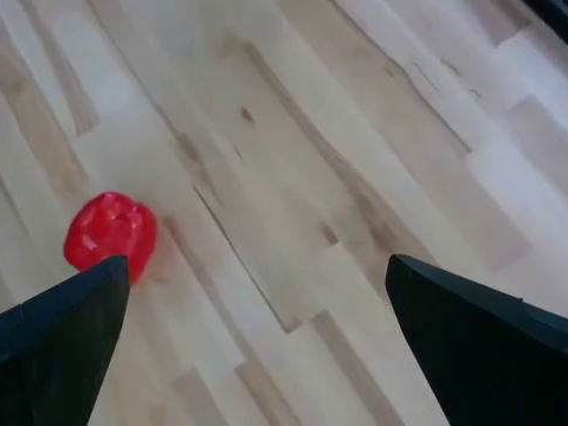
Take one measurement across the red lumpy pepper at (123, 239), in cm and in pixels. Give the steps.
Actual span ~ 7.2 cm
Endpoints: (72, 222), (153, 249)
Span in pixels = sqrt((153 - 72)**2 + (249 - 222)**2) = 85 px
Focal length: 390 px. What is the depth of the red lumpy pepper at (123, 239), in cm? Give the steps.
Depth = focal length * actual span / span in pixels = 390 * 7.2 / 85 = 33.0 cm
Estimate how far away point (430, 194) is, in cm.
35.0
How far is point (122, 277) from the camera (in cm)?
10.1
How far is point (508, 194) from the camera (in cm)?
33.9
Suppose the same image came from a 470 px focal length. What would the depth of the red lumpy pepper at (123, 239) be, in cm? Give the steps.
Depth = focal length * actual span / span in pixels = 470 * 7.2 / 85 = 39.8 cm
